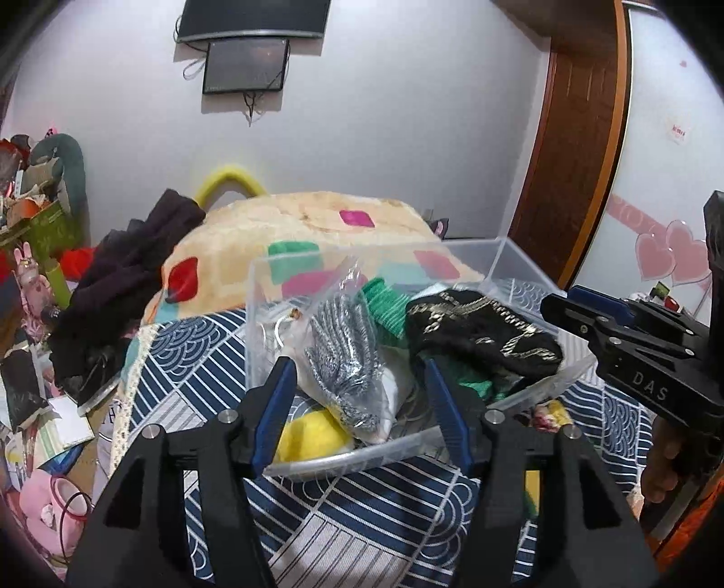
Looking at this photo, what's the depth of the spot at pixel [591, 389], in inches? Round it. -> ~8 inches
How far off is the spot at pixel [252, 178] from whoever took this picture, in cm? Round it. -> ~130 centimeters
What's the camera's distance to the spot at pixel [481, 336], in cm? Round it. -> ~14 centimeters
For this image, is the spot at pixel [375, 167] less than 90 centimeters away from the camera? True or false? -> false
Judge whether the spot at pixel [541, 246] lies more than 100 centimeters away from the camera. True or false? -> true
